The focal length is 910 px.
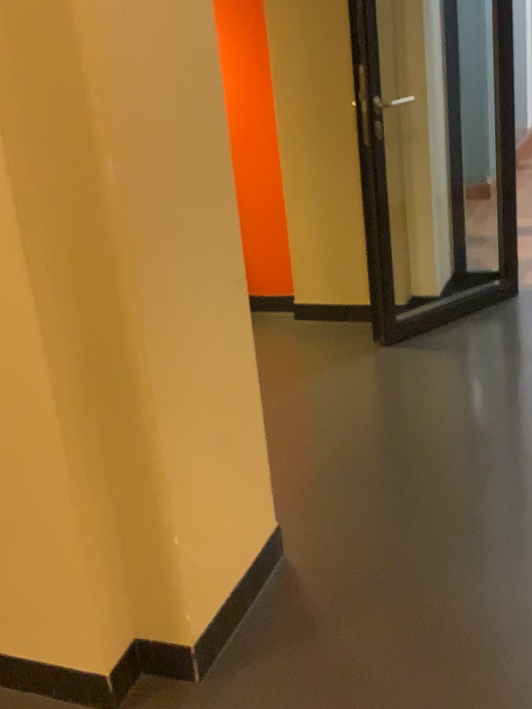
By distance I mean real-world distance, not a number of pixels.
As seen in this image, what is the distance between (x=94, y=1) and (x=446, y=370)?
2392 millimetres

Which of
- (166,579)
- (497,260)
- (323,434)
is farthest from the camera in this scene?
(497,260)

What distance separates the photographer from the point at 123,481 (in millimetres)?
1979

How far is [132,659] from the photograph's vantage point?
216cm

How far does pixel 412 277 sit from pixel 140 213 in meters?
2.66

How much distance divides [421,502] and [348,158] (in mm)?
1880

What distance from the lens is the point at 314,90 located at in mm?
4050

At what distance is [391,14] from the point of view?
3877 millimetres

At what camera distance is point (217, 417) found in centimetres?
221

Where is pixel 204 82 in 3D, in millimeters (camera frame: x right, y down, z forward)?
(-142, -630, 2075)

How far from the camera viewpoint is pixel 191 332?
6.80 feet

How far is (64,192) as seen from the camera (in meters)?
1.76

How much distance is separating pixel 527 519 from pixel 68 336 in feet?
4.74

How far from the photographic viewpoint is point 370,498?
2.80m

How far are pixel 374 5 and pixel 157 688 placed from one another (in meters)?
2.91

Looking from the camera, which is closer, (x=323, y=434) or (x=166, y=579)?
(x=166, y=579)

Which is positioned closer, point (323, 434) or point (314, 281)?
point (323, 434)

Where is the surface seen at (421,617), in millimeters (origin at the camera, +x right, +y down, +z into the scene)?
(376, 636, 2244)

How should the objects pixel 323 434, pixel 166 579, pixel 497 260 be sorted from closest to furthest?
pixel 166 579, pixel 323 434, pixel 497 260

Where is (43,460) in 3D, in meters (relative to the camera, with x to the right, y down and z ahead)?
(-0.46, 0.22, 1.88)

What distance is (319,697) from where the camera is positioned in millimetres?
2025

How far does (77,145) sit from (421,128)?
271 centimetres

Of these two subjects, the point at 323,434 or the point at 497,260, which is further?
the point at 497,260
